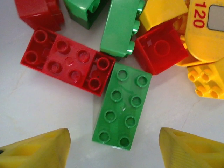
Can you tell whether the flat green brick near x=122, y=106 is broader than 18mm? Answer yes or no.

Yes.

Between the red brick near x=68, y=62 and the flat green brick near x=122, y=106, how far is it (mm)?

I get 52mm.

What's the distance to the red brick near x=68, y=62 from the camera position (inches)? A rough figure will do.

Looks like 4in.

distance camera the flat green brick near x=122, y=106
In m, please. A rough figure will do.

It's 0.10m away.

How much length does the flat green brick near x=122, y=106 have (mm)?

I make the flat green brick near x=122, y=106 about 61mm.

